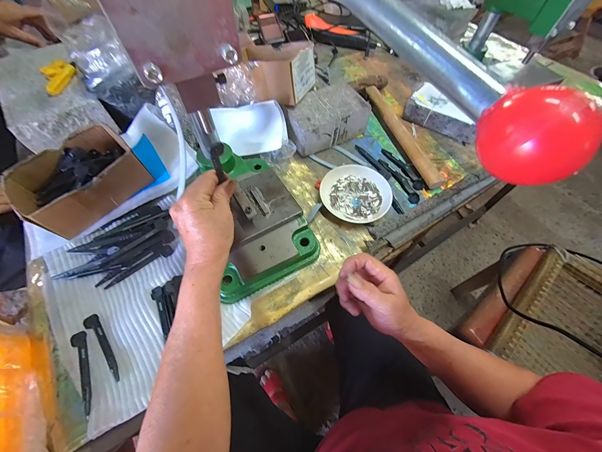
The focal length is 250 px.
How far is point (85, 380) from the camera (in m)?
0.301
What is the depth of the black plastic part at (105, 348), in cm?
31.8
